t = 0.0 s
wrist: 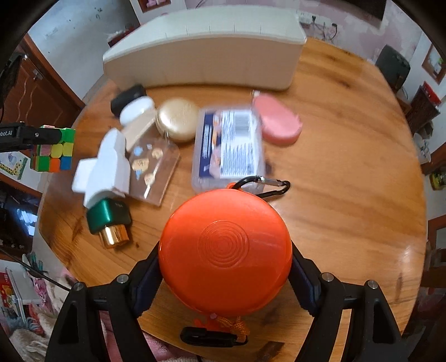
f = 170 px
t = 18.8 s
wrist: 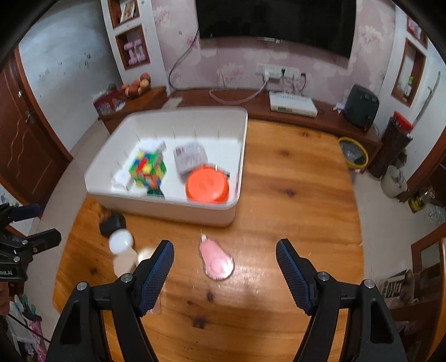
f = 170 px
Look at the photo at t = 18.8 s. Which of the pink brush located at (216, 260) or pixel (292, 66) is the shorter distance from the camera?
The pink brush located at (216, 260) is nearer the lens.

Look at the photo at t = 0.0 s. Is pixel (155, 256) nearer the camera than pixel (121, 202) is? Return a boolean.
true

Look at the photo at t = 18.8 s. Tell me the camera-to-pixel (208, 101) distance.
Close to 1.069 m.

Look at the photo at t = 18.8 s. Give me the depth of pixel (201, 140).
I'd estimate 0.407 m.

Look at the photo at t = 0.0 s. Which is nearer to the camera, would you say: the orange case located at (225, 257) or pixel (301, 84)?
The orange case located at (225, 257) is nearer.

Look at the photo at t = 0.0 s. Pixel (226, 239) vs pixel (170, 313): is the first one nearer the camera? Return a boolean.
true

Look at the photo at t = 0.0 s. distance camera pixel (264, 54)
The camera is 0.133 m from pixel (264, 54).

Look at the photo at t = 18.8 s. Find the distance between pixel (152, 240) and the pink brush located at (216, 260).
That's roughly 0.124 m.

